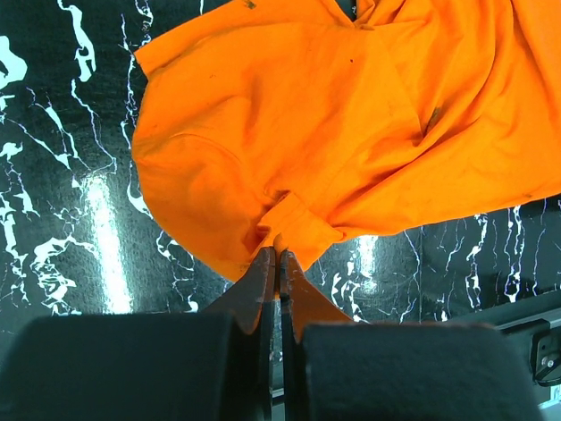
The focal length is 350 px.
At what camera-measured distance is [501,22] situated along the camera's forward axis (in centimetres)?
34.4

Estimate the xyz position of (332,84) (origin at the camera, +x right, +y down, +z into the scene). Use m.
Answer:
(0.042, -0.101, 0.279)

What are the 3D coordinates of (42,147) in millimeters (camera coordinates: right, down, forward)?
(-178, -48, 260)

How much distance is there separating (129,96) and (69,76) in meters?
0.04

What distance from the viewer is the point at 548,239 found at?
43.2 cm

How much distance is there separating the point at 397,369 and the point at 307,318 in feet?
0.15

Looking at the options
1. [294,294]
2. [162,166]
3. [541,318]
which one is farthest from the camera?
[541,318]

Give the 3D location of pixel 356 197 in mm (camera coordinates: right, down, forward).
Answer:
(71, -12, 322)

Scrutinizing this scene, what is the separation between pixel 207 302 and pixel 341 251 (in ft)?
0.45

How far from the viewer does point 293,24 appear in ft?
0.90

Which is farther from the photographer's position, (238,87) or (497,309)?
(497,309)

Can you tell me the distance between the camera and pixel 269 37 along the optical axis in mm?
273

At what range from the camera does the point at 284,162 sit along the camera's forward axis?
11.01 inches

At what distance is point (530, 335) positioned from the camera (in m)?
0.45

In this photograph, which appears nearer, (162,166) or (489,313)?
(162,166)

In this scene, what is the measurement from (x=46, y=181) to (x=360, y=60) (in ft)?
0.86

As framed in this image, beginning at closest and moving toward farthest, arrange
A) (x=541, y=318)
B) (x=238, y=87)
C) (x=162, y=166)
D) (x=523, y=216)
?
(x=162, y=166) < (x=238, y=87) < (x=523, y=216) < (x=541, y=318)

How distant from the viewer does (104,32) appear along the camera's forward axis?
26.0 cm

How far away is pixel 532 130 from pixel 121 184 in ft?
1.43

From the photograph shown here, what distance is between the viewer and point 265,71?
0.28 meters

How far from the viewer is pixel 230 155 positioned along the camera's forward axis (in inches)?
10.35

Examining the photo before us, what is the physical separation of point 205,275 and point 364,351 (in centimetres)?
29.4

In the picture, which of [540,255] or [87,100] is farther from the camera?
[540,255]
